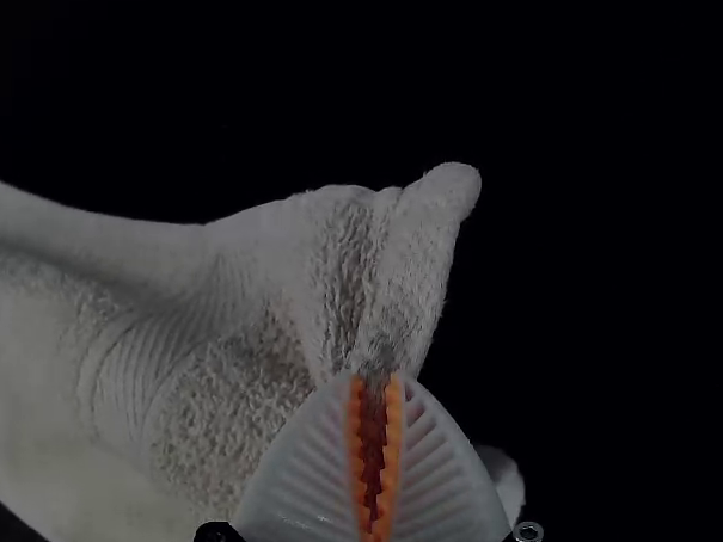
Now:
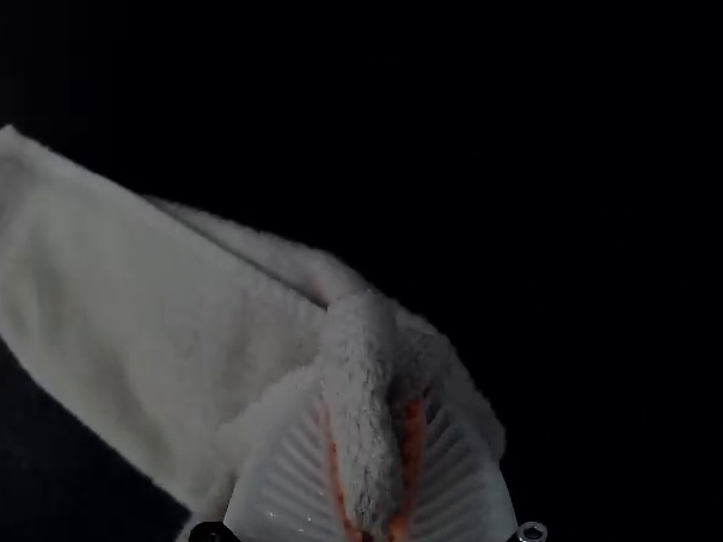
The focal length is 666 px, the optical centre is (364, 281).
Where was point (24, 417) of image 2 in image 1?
out of view
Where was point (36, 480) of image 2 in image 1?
out of view
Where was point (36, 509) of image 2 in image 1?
out of view
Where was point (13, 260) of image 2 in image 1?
out of view
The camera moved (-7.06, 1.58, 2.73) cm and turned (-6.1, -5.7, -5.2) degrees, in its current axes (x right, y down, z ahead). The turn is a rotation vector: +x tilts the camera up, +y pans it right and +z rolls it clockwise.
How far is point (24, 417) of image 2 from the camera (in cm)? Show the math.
Match in image 1: out of view, so can't triangulate
Depth: about 27.3 cm
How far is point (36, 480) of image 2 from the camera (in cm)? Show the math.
Match in image 1: out of view, so can't triangulate
Depth: about 26.0 cm
